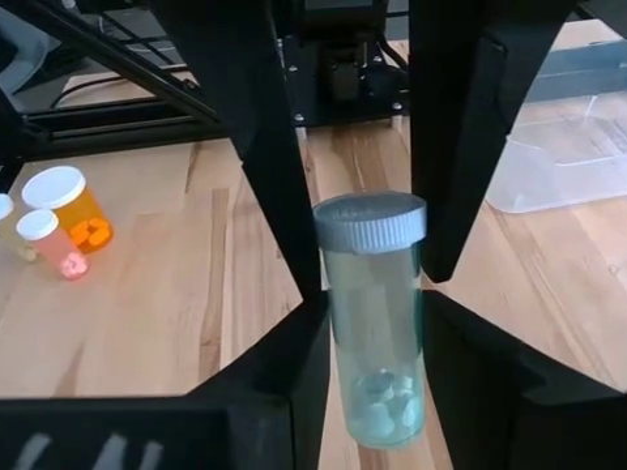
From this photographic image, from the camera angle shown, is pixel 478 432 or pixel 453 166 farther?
pixel 453 166

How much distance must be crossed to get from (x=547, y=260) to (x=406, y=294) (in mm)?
290

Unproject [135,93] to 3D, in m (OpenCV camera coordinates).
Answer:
(-0.220, -0.176, 0.535)

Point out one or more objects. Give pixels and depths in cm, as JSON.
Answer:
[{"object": "medicine bottle", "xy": [366, 327], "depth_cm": 9.6}]

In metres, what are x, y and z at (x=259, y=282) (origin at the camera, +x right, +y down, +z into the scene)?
(-0.043, 0.038, 0.345)

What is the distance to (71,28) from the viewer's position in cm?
37.9

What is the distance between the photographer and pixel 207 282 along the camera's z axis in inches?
13.72

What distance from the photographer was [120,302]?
344 mm

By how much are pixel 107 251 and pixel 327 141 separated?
0.782ft

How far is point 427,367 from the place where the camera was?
0.310ft

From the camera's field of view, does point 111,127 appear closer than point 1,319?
No

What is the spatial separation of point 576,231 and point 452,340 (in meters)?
0.33

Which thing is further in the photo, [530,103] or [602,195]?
[530,103]

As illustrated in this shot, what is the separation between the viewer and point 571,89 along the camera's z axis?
0.45m

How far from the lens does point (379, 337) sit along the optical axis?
96 millimetres

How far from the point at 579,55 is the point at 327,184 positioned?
304 mm

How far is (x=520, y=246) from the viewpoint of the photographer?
1.123ft

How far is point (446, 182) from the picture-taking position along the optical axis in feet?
0.31
